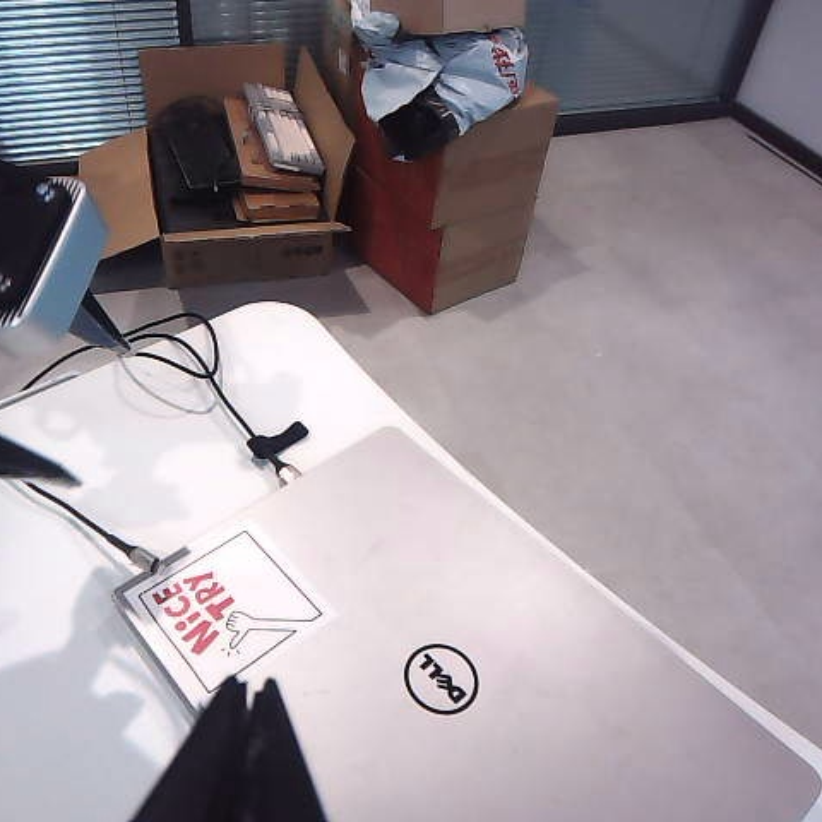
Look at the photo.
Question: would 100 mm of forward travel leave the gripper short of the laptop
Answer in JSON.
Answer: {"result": true}

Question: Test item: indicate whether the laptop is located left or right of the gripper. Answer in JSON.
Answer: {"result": "right"}

